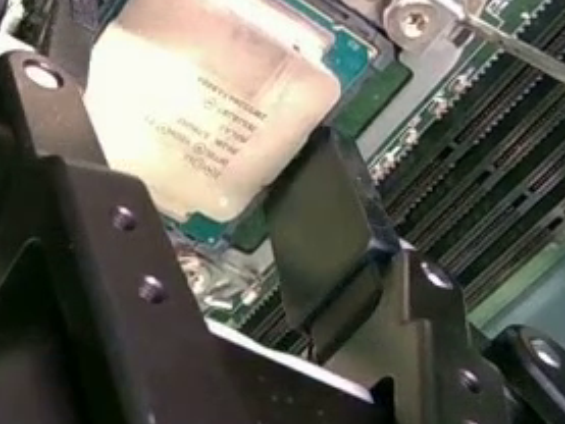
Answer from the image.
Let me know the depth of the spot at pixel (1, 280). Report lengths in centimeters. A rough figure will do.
9
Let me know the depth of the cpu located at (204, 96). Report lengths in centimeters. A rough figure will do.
15
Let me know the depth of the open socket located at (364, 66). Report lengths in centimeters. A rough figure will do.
15
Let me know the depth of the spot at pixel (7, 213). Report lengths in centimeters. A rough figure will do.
9
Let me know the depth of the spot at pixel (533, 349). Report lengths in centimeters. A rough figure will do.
13
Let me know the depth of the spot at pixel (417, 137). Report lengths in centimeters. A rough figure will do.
17
